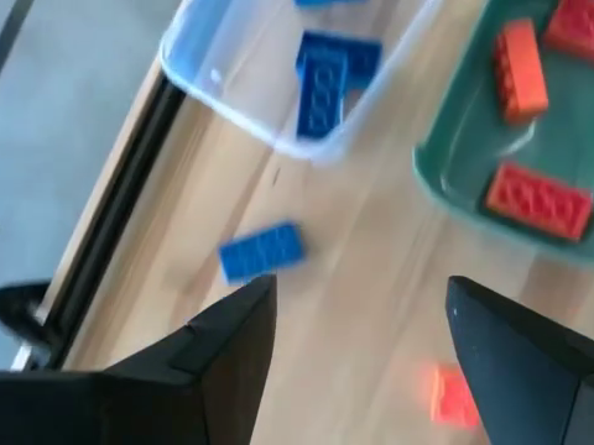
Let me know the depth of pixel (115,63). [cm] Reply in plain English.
In this image, the depth of pixel (115,63) is roughly 140.1 cm.
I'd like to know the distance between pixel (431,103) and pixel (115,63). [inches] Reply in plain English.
Pixel (431,103) and pixel (115,63) sit about 54.1 in from each other.
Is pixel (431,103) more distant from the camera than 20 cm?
yes
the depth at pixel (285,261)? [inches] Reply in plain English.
The estimated depth of pixel (285,261) from the camera is 12.4 in.
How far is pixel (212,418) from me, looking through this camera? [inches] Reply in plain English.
The distance between the lens and pixel (212,418) is 2.5 in.
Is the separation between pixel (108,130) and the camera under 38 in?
no
